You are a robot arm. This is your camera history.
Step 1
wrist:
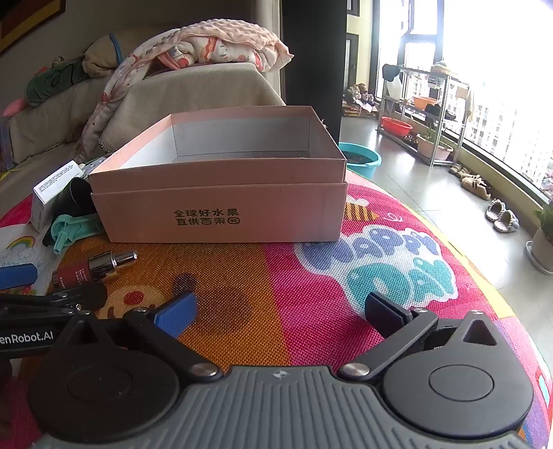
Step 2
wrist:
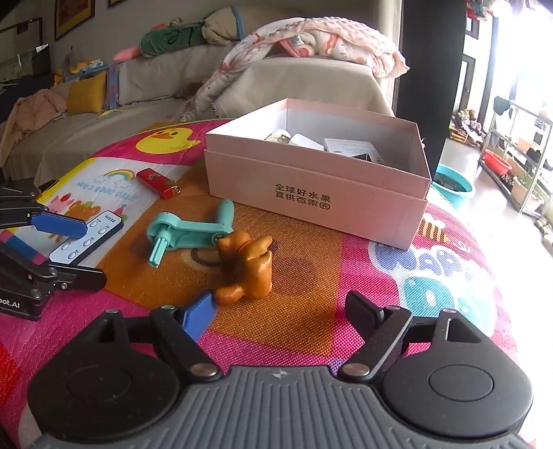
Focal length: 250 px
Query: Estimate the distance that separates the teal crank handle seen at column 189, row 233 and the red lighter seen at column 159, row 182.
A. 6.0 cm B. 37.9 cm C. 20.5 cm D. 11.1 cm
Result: D. 11.1 cm
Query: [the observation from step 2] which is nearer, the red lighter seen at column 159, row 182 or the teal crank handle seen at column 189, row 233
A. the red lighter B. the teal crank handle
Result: B. the teal crank handle
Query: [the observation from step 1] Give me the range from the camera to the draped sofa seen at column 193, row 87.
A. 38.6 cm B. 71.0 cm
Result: A. 38.6 cm
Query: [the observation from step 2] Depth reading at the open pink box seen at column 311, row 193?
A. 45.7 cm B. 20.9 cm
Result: B. 20.9 cm
